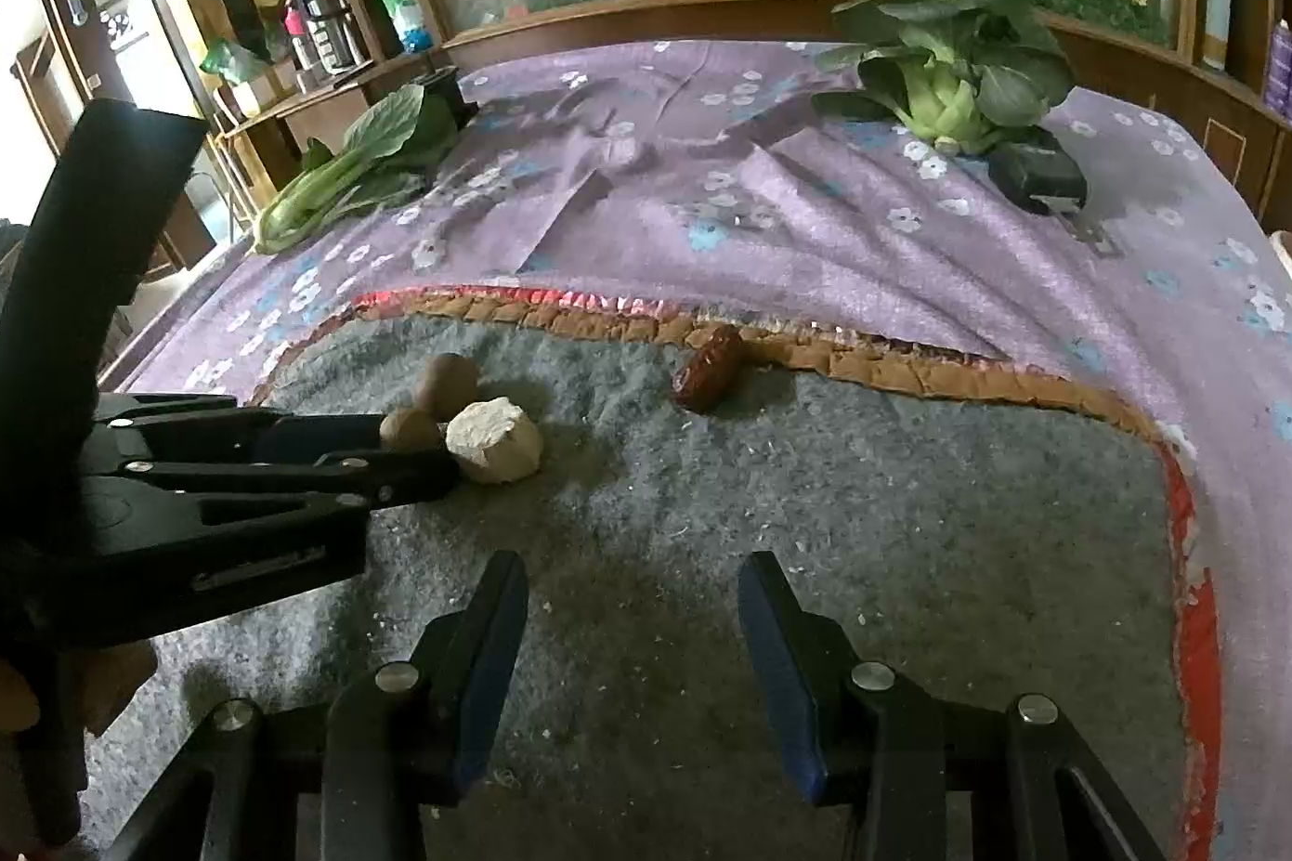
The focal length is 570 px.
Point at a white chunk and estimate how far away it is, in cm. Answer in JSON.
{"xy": [491, 439], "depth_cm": 17.6}
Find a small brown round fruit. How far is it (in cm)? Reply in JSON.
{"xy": [450, 377], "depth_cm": 20.1}
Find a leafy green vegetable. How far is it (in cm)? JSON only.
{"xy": [951, 54], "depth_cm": 24.5}
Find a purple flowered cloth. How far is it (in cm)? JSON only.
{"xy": [657, 172], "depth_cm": 32.2}
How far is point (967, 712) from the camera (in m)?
0.07
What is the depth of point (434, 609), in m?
0.16
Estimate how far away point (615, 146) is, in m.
0.33
